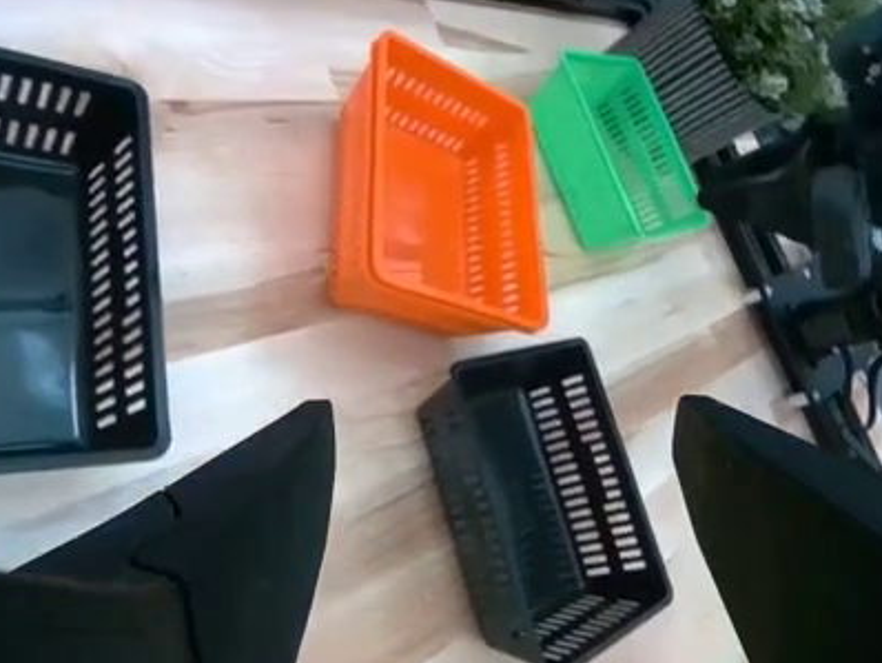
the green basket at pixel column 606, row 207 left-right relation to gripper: Right
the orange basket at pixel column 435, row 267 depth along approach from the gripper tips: 33.1 centimetres
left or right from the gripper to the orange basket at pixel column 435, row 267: Left
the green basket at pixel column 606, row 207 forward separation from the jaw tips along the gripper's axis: 43.2 centimetres
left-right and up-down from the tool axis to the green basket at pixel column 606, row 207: 11.3 centimetres right, 5.8 centimetres down
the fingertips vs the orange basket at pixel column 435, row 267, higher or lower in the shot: Lower
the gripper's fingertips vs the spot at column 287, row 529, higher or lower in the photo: Higher
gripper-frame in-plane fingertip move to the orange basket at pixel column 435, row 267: 1.4 centimetres left, 7.4 centimetres down
